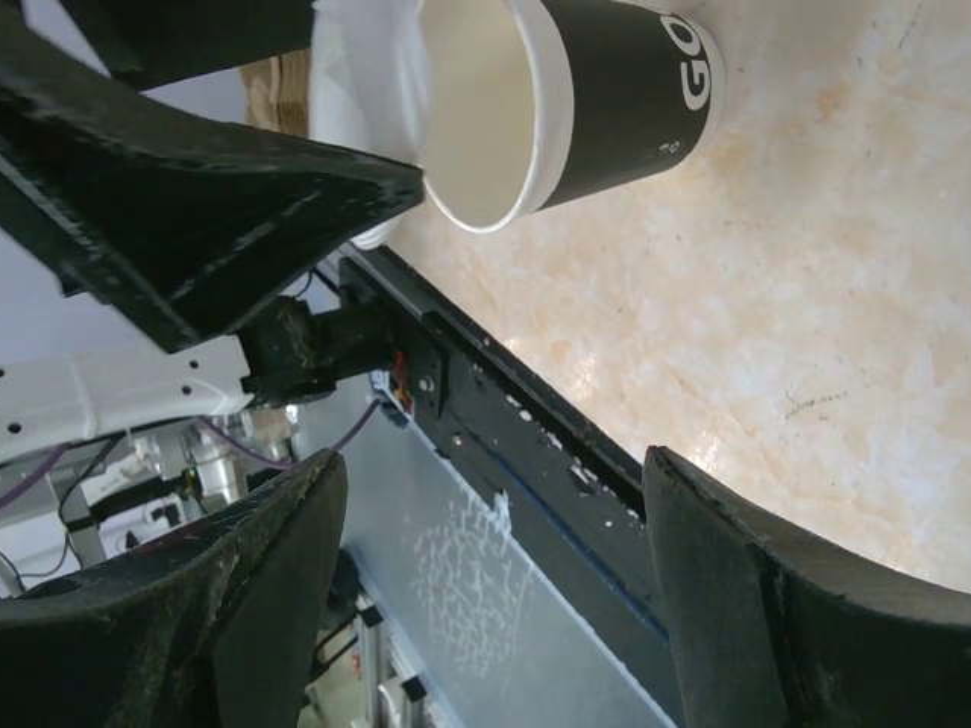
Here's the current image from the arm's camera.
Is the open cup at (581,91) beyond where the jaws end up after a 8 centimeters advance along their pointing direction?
Yes.

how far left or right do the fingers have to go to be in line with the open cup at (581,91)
Right 2.7 centimeters.

